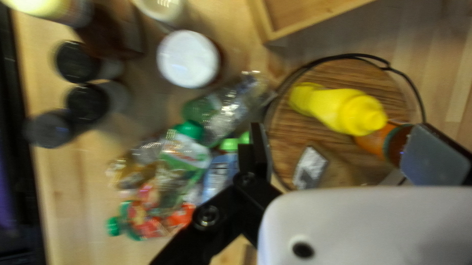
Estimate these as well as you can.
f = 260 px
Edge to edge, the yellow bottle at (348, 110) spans 1.7 inches.
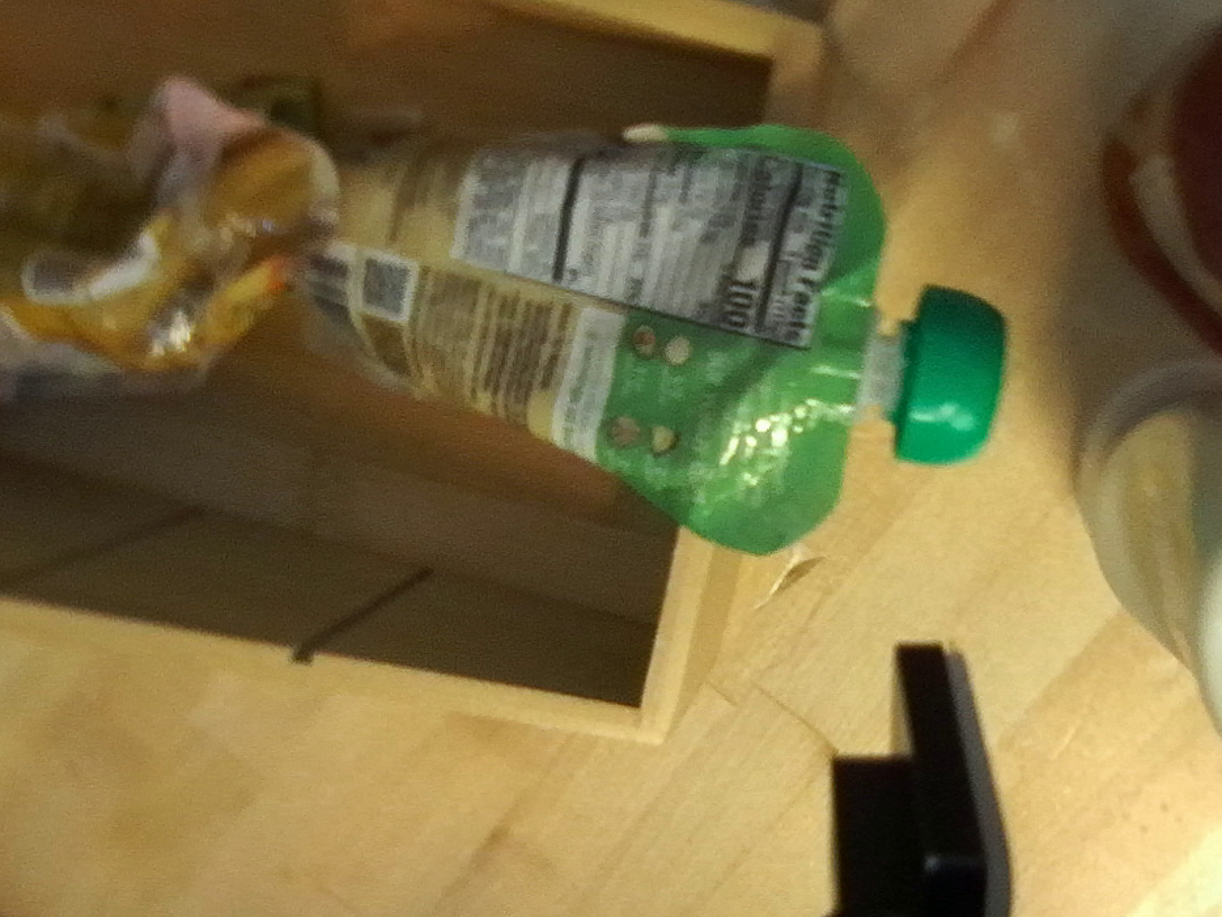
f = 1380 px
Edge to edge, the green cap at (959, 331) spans 0.7 inches.
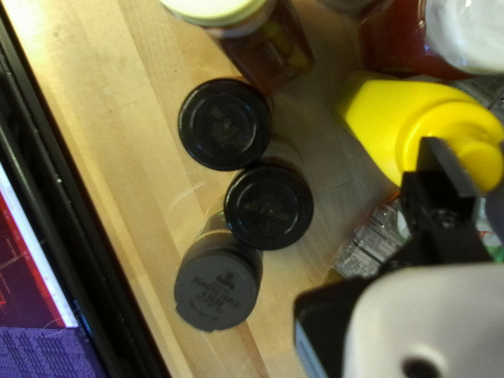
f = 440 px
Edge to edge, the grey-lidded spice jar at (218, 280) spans 1.6 inches.
